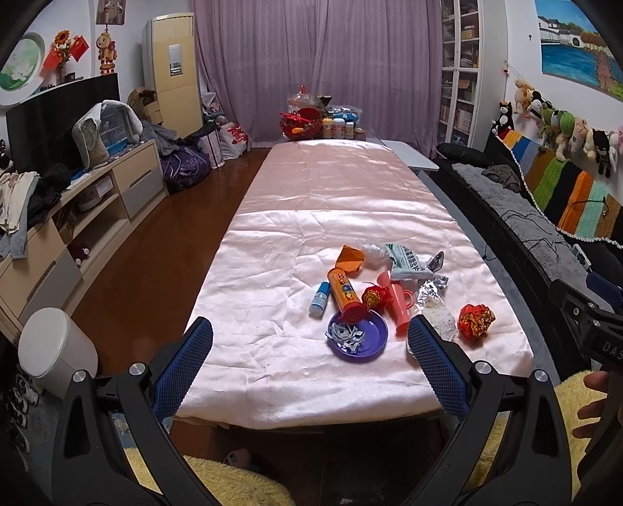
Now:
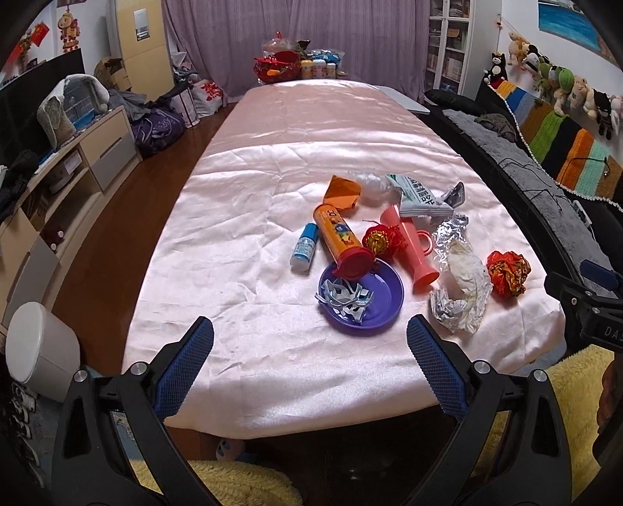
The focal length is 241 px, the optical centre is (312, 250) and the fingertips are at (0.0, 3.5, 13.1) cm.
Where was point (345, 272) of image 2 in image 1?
[347, 318]
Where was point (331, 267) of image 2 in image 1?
[337, 315]
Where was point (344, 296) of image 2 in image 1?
[345, 335]
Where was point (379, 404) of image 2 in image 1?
[365, 410]
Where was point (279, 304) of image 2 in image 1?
[299, 338]
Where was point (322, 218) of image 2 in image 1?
[333, 279]
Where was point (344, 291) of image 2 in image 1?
[345, 331]
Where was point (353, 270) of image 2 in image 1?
[352, 317]
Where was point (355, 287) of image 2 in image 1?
[352, 329]
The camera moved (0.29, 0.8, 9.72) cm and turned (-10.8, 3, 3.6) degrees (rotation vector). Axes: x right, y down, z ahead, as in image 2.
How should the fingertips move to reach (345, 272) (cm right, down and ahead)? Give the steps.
Match in image 1: (347, 318)
Lens distortion: small
Without the rotation = (347, 318) rotated by (10.8, -3, -3.6) degrees = (336, 269)
Shift in x = 336 − 345 = -9 px, too small to triangulate
Depth ≈ 20.2 cm
Right of the camera = (x − centre x) × depth / focal length = (345 − 312) × 20.2 / 241 = 2.8 cm
Down from the camera = (y − centre y) × depth / focal length = (272 − 250) × 20.2 / 241 = 1.8 cm
Offset = (right, down, depth) − fingertips = (2.8, 1.8, 20.2) − (0.0, 3.5, 13.1) = (2.8, -1.7, 7.1) cm
If I closed now, would that point be between the fingertips? no
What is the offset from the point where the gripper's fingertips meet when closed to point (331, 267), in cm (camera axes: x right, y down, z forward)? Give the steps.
Match in image 1: (337, 315)
Lens distortion: small
Without the rotation = (337, 315) rotated by (10.8, -3, -3.6) degrees = (326, 267)
Shift in x = 326 − 331 = -5 px, too small to triangulate
Depth ≈ 22.4 cm
Right of the camera = (x − centre x) × depth / focal length = (331 − 312) × 22.4 / 241 = 1.8 cm
Down from the camera = (y − centre y) × depth / focal length = (267 − 250) × 22.4 / 241 = 1.6 cm
Offset = (right, down, depth) − fingertips = (1.8, 1.6, 22.4) − (0.0, 3.5, 13.1) = (1.8, -1.9, 9.3) cm
If I closed now, would that point be between the fingertips? no
